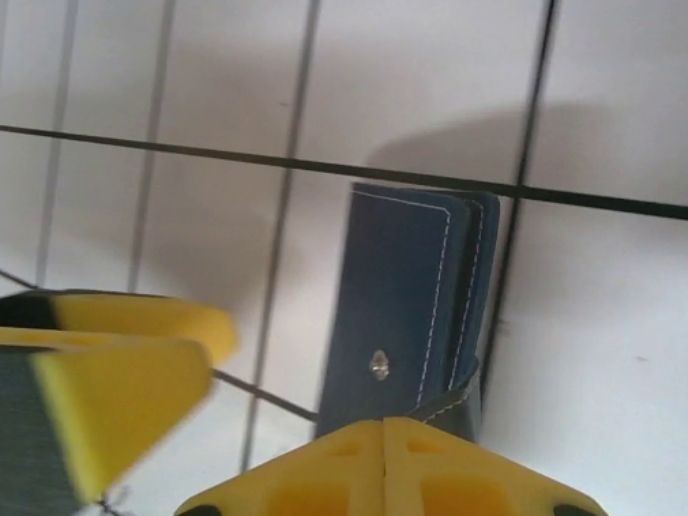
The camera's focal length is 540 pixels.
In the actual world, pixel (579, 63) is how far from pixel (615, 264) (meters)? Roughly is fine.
The estimated distance from pixel (615, 264) to pixel (579, 63) is 0.06 meters.
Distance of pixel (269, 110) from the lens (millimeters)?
Looking through the camera, pixel (269, 110) is about 236 millimeters away.
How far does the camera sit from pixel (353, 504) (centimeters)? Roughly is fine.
Looking through the camera, pixel (353, 504) is about 7 centimeters away.
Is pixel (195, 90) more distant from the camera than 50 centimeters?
No
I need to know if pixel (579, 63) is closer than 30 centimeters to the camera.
Yes
